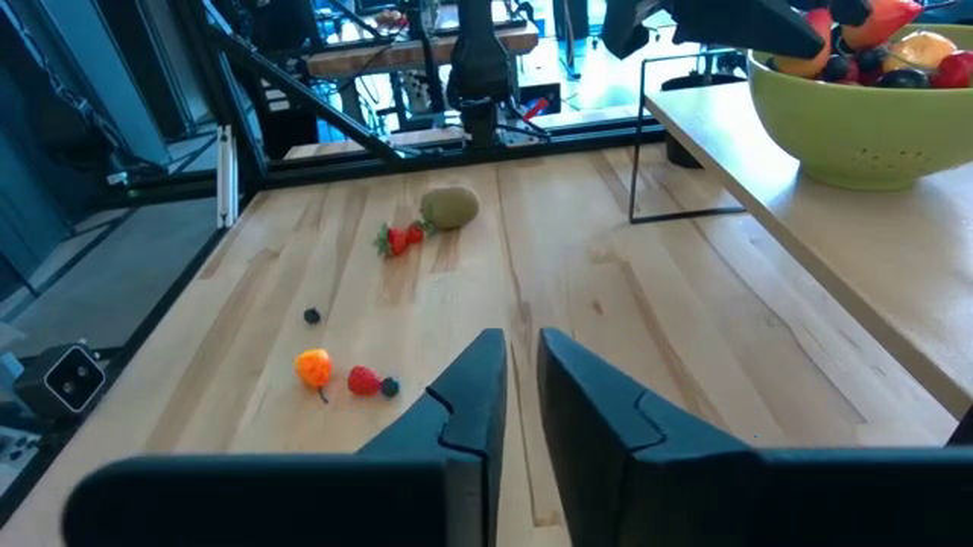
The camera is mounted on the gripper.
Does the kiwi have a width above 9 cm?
No.
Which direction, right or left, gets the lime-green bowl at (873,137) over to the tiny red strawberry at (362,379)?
Left.
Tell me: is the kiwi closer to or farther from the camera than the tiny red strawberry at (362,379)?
Farther.
